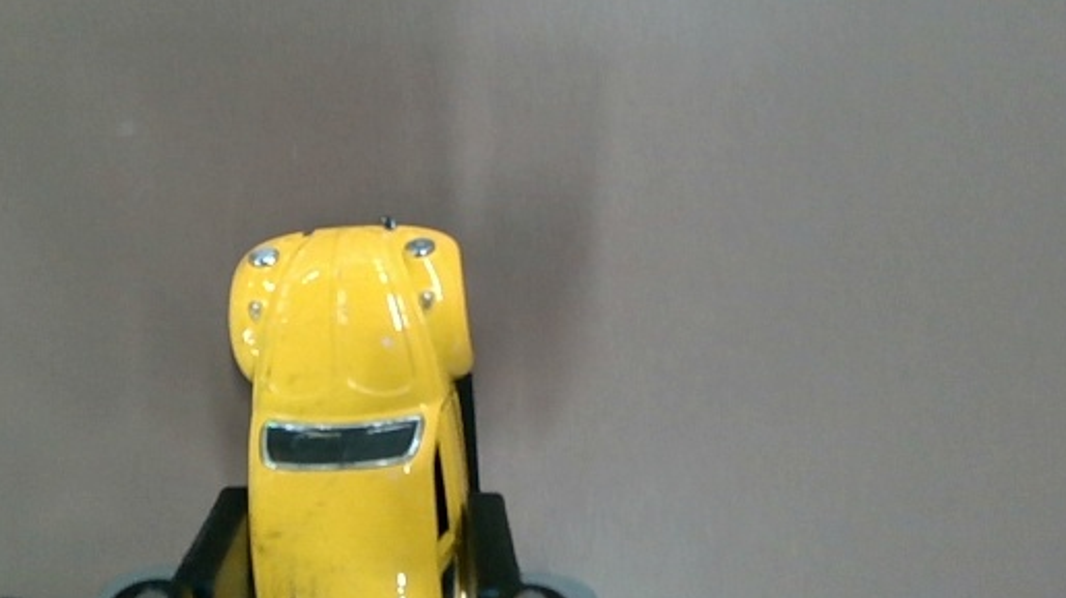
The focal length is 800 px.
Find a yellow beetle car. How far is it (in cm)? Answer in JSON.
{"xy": [346, 315], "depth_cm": 13.7}
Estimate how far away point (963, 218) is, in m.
0.169
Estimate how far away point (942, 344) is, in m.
0.171
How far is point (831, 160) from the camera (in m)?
0.169
